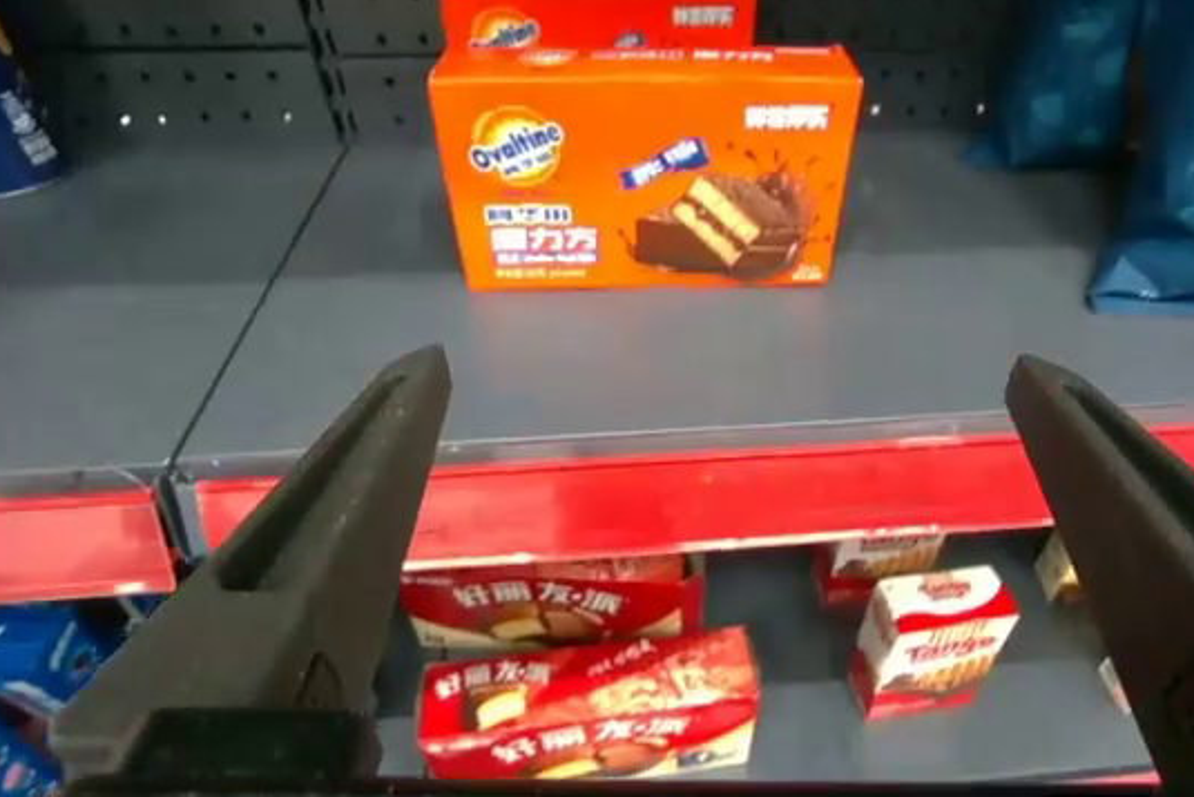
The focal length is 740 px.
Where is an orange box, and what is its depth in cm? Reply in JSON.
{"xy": [648, 161], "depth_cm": 32.7}
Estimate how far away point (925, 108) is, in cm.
54.3
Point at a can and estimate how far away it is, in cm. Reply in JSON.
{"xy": [12, 148], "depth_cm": 40.9}
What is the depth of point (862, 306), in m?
0.370
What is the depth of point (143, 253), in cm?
37.6
